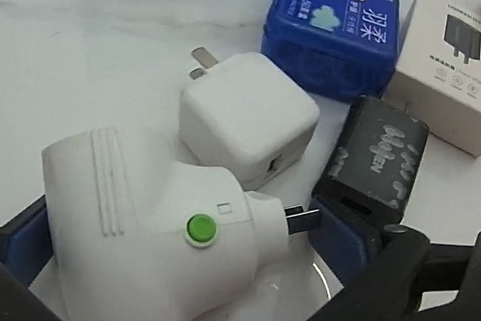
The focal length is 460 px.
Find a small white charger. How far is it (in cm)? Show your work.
Pixel: (248, 121)
Endpoints: (187, 84), (303, 151)
Apparent size = sqrt((303 - 187)^2 + (151 - 84)^2) = 134 px
Physical size ≈ 5.1 cm
Distance = focal length * physical size / apparent size = 460 * 5.1 / 134 = 17.5 cm
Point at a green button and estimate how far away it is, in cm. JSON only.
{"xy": [201, 226], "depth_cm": 11.4}
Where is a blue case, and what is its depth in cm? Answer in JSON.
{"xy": [333, 16], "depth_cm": 18.8}
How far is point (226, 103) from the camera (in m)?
0.164
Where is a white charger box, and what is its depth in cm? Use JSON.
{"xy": [452, 66], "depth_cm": 18.3}
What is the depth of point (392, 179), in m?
0.153
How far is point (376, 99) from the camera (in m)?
0.175
